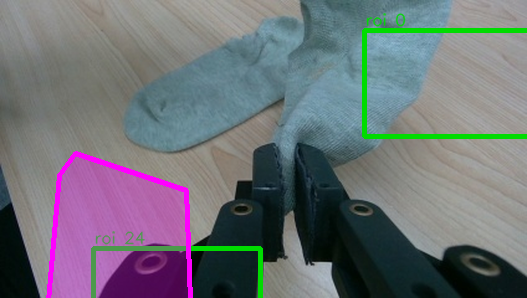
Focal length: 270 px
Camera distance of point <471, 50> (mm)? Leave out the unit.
224
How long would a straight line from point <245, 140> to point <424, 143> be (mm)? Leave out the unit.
123
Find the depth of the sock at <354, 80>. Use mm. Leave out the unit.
136
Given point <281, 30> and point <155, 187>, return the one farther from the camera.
point <281, 30>
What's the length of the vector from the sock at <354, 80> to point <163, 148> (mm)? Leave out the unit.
135
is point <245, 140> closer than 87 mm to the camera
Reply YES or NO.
NO.
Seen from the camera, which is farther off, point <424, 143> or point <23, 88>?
point <23, 88>
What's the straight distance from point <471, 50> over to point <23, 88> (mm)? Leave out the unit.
385
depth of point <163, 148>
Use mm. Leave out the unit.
193
